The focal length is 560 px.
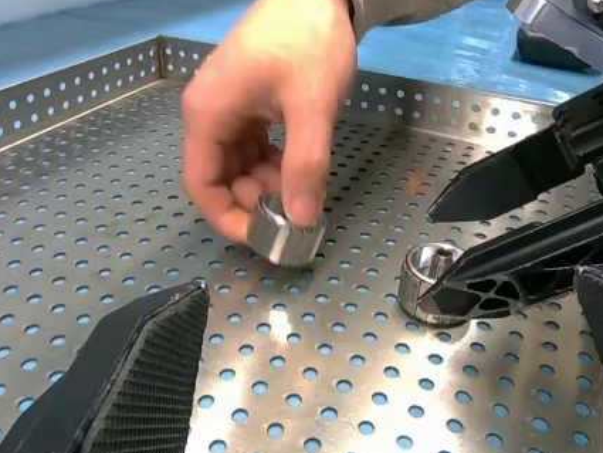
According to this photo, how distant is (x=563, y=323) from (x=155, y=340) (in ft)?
0.721

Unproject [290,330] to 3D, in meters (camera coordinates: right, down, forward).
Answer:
(-0.004, 0.044, 0.241)

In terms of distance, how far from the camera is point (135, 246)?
0.293 m

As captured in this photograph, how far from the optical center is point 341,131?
1.400 ft

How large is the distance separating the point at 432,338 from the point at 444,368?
17mm

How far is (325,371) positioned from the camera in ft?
0.729

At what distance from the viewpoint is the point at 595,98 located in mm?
196

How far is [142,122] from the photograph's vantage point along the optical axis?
0.427m

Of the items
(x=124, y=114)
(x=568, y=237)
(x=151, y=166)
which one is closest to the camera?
(x=568, y=237)

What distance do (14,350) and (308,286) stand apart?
12.6cm

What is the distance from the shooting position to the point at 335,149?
39.7 cm

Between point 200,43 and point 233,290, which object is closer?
point 233,290

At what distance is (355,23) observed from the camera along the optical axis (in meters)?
0.289

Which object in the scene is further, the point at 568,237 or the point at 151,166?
the point at 151,166

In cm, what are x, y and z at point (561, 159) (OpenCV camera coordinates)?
(11.8, -3.0, 24.5)

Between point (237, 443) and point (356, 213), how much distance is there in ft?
0.530

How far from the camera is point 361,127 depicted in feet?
1.420

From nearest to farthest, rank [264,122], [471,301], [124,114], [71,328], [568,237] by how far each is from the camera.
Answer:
1. [568,237]
2. [471,301]
3. [71,328]
4. [264,122]
5. [124,114]

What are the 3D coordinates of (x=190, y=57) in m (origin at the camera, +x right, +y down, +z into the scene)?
(-0.099, -0.153, 0.510)

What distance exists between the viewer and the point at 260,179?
295 millimetres

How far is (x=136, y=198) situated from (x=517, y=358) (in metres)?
0.223

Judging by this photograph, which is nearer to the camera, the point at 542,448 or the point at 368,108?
the point at 542,448

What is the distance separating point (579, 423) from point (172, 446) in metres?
0.176
